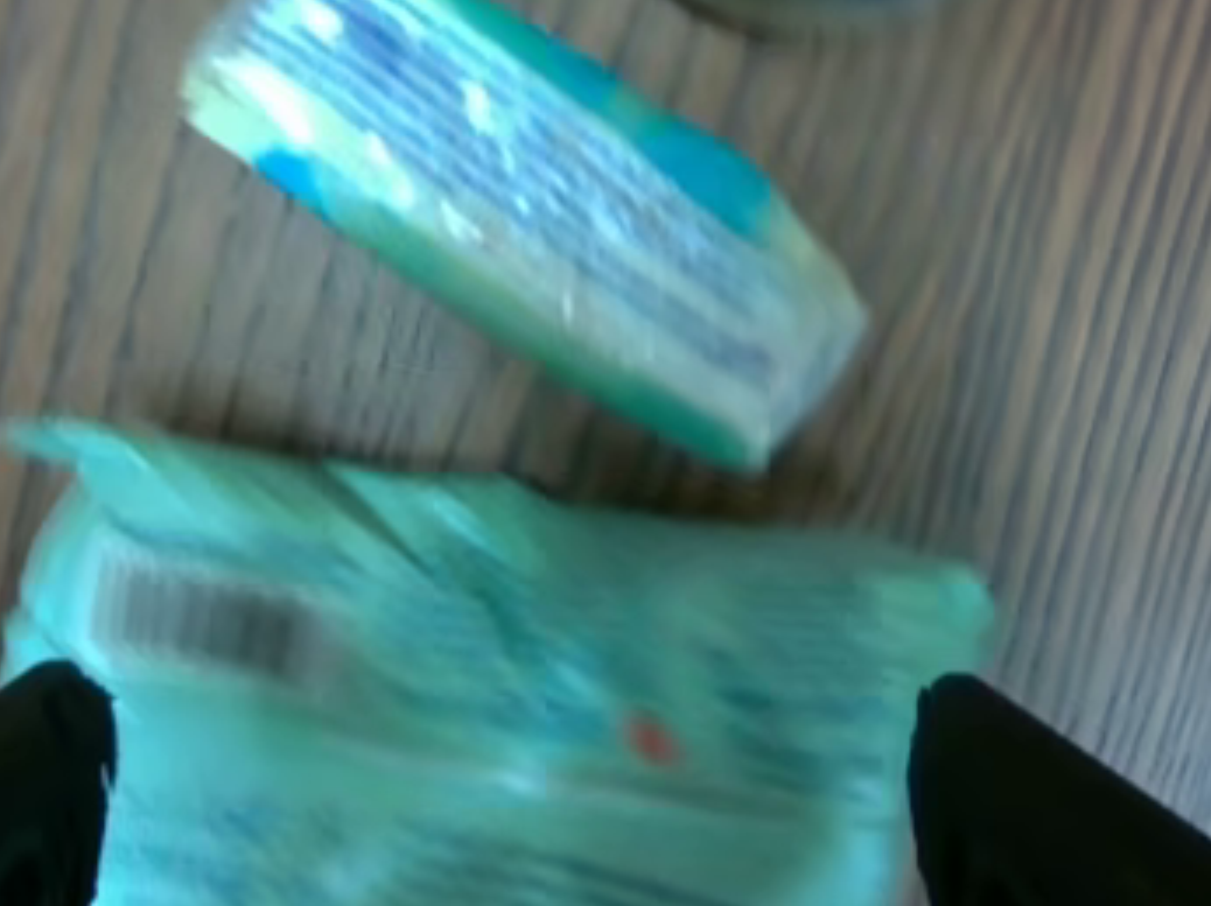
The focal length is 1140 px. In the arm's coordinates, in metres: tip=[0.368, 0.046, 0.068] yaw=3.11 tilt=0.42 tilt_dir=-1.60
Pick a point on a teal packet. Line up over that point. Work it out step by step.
Teal packet: at (603, 236)
Where the gripper would land: (537, 571)
Offset right in the picture ≈ 0.008 m
Offset up in the picture ≈ 0.043 m
Picture right, in the arm's axes = (cos(yaw), sin(yaw)) = (cos(3.11), sin(3.11)) = (-1.000, 0.032)
Picture up, in the arm's axes = (-sin(yaw), cos(yaw)) = (-0.032, -1.000)
Move = offset right × picture right + offset up × picture up = 0.008 × (-1.000, 0.032) + 0.043 × (-0.032, -1.000) = (-0.009, -0.043) m
Target = tip + move = (0.368, 0.046) + (-0.009, -0.043) = (0.359, 0.003) m
Distance to move = √((-0.009)² + (-0.043)²) = 0.044 m
Already lined up (within 0.02 m)? 0.044 ≥ 0.02, so no
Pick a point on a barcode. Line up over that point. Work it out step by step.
Barcode: at (215, 620)
Where the gripper would land: (537, 571)
Offset right in the picture ≈ -0.042 m
Offset up in the picture ≈ -0.005 m
Picture right, in the arm's axes = (cos(yaw), sin(yaw)) = (cos(3.11), sin(3.11)) = (-1.000, 0.032)
Picture up, in the arm's axes = (-sin(yaw), cos(yaw)) = (-0.032, -1.000)
Move = offset right × picture right + offset up × picture up = -0.042 × (-1.000, 0.032) + (-0.005) × (-0.032, -1.000) = (0.042, 0.004) m
Target = tip + move = (0.368, 0.046) + (0.042, 0.004) = (0.410, 0.050) m
Distance to move = √(0.042² + 0.004²) = 0.042 m
Already lined up (within 0.02 m)? 0.042 ≥ 0.02, so no
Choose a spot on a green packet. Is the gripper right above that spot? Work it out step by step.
Green packet: at (519, 718)
Where the gripper would land: (537, 571)
Offset right in the picture ≈ -0.001 m
Offset up in the picture ≈ -0.019 m
Picture right, in the arm's axes = (cos(yaw), sin(yaw)) = (cos(3.11), sin(3.11)) = (-1.000, 0.032)
Picture up, in the arm's axes = (-sin(yaw), cos(yaw)) = (-0.032, -1.000)
Move = offset right × picture right + offset up × picture up = -0.001 × (-1.000, 0.032) + (-0.019) × (-0.032, -1.000) = (0.002, 0.019) m
Target = tip + move = (0.368, 0.046) + (0.002, 0.019) = (0.370, 0.065) m
Distance to move = √(0.002² + 0.019²) = 0.019 m
Lined up (within 0.02 m)? 0.019 < 0.02, so yes
